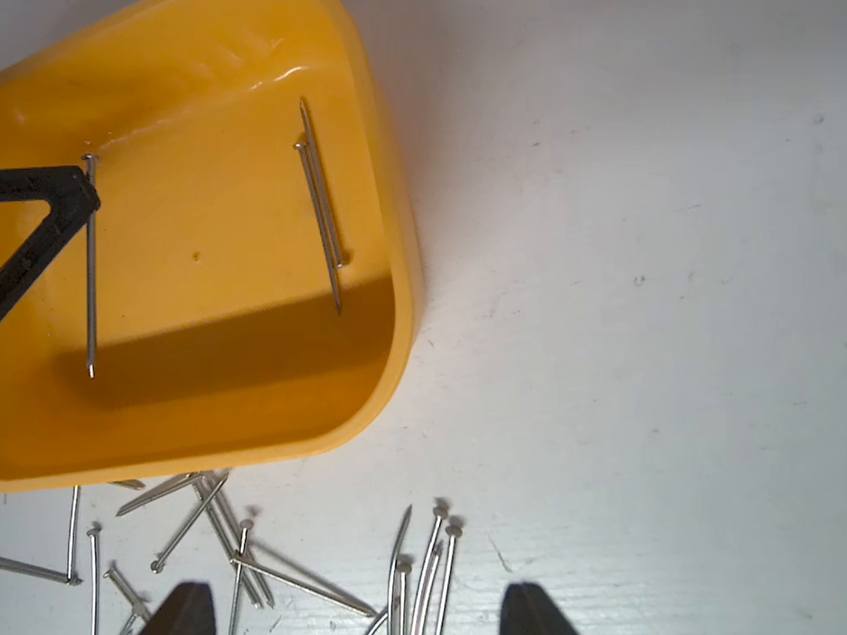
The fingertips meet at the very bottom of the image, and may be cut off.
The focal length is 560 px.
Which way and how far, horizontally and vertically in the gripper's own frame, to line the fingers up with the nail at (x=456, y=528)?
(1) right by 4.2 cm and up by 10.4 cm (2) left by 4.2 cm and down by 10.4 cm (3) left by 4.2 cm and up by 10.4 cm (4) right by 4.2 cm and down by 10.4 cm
(4)
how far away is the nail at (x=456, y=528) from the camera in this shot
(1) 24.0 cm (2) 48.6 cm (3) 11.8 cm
(1)
